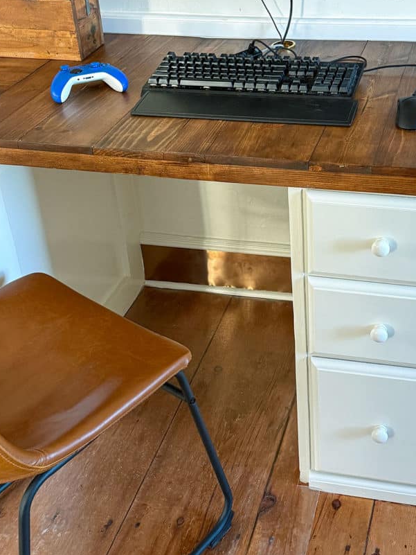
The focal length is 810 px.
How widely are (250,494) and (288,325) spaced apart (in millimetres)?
574

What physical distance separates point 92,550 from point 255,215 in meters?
0.94

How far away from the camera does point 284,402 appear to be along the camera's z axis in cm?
190

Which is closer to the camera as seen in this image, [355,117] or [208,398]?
[355,117]

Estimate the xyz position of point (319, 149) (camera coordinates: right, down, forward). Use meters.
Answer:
(0.18, -0.20, 1.29)

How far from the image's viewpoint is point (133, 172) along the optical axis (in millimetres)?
1347

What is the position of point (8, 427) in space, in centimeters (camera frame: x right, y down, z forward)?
(-31, 23, 125)

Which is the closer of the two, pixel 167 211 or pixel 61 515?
pixel 61 515

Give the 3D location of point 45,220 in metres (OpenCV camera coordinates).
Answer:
(-0.37, -0.13, 1.81)

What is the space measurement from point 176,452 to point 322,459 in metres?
0.34

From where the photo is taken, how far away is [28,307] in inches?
59.5

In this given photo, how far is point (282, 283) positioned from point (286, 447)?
1.82 feet

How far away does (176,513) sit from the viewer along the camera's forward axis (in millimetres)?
1647

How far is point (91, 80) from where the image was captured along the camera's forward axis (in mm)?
1560

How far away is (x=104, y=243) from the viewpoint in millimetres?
2094

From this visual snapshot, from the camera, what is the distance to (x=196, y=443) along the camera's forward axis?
181 centimetres

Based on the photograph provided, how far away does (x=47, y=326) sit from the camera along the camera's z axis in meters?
1.47

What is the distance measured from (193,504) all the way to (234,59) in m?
0.90

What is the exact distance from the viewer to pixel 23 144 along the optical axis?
1393mm

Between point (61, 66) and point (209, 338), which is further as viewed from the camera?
point (209, 338)

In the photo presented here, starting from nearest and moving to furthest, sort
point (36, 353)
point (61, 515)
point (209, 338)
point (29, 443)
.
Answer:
1. point (29, 443)
2. point (36, 353)
3. point (61, 515)
4. point (209, 338)

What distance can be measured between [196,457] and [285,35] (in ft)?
3.09

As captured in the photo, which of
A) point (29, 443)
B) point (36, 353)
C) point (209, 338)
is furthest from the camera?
point (209, 338)
